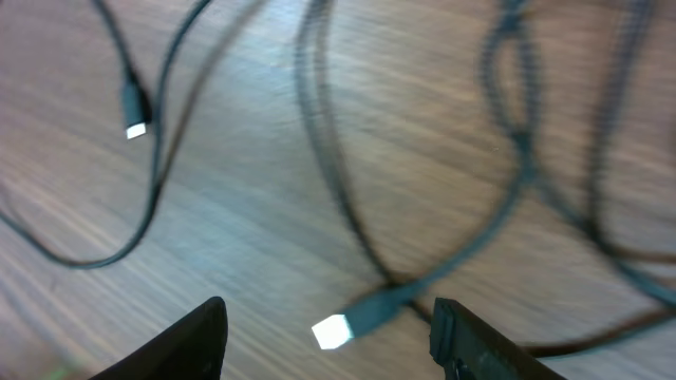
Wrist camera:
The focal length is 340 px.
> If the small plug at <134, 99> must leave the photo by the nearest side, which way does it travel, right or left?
left
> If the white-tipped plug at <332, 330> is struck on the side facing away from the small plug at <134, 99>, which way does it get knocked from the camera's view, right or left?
left
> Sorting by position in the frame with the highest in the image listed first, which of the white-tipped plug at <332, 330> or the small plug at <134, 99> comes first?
the small plug
